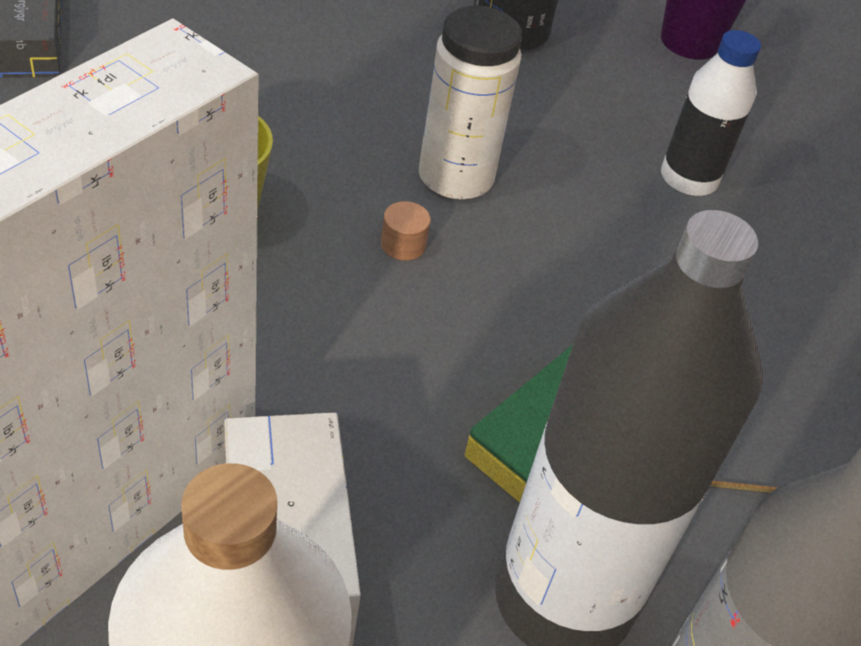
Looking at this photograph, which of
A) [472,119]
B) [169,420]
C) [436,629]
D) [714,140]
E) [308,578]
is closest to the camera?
[308,578]

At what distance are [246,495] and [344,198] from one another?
1.871 feet

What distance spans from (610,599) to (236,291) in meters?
0.261

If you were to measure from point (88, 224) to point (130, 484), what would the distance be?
20.5cm

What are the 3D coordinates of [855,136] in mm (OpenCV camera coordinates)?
(390, -171, 1051)

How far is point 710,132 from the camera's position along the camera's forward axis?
36.17 inches

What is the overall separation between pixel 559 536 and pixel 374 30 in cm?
62.2

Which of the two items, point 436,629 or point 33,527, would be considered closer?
point 33,527

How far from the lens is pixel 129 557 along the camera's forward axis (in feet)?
2.253

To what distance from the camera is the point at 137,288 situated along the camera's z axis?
540 millimetres

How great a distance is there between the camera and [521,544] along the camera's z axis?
637 mm

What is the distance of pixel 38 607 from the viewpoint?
63.5 cm

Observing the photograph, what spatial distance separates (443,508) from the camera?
736 millimetres

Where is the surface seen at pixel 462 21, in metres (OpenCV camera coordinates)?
(0.024, -0.221, 0.838)

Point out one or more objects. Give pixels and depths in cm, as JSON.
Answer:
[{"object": "bottle", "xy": [633, 441], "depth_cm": 51.5}, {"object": "cylinder", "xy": [405, 230], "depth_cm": 85.6}]

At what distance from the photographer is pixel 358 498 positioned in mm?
733

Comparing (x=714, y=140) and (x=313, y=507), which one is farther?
(x=714, y=140)

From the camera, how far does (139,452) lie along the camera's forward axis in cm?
62.9
